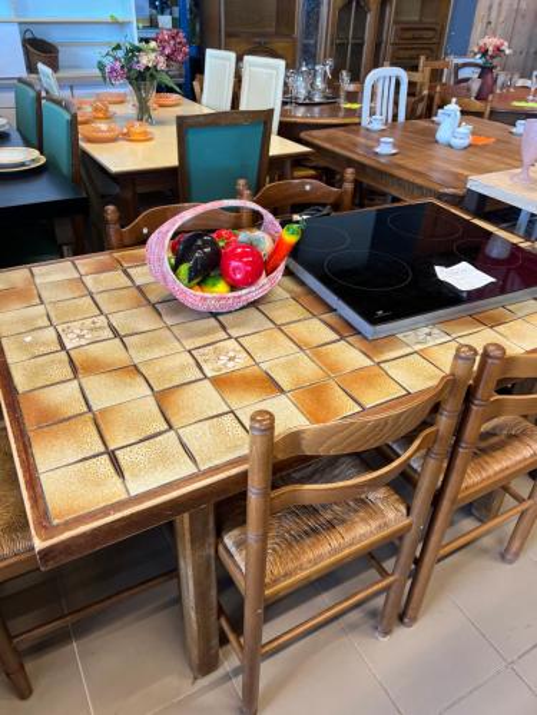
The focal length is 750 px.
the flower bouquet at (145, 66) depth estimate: 348 cm
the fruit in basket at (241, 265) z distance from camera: 177 cm
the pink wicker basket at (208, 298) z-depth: 174 cm
